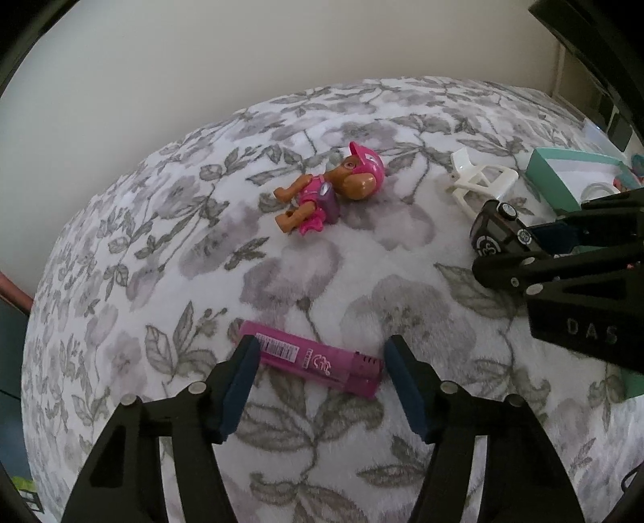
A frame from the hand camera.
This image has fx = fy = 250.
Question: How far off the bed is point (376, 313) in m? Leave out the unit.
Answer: 0.000

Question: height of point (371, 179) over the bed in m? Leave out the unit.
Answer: 0.023

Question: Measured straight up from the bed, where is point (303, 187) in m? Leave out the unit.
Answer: 0.021

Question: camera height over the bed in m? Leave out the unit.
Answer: 0.128

